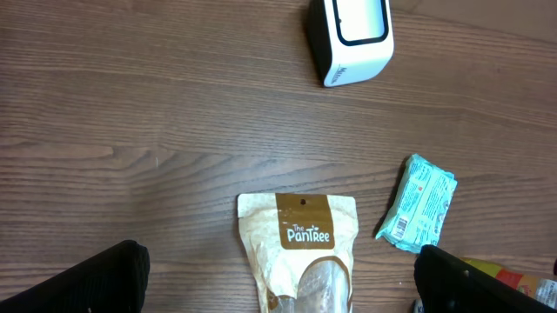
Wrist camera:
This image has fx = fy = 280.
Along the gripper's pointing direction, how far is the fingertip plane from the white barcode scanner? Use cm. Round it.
29 cm.
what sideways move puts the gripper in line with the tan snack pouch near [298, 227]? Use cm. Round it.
Right 2 cm.
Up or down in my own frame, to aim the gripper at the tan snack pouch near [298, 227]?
Down.
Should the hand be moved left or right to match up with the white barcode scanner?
Right.
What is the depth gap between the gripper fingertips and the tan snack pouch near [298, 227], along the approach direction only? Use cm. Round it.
18 cm.
